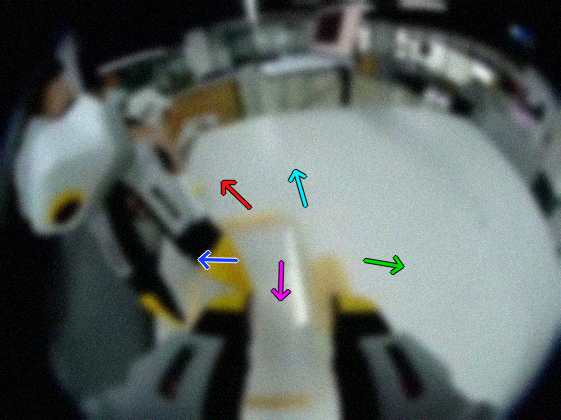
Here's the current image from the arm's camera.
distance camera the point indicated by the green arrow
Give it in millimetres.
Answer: approx. 201 mm
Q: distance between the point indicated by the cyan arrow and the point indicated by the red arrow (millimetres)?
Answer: approx. 138 mm
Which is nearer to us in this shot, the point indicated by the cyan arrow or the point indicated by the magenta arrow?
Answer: the point indicated by the magenta arrow
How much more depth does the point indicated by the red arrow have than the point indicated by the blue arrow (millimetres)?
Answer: approx. 224 mm
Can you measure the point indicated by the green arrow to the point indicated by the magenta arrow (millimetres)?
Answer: approx. 159 mm
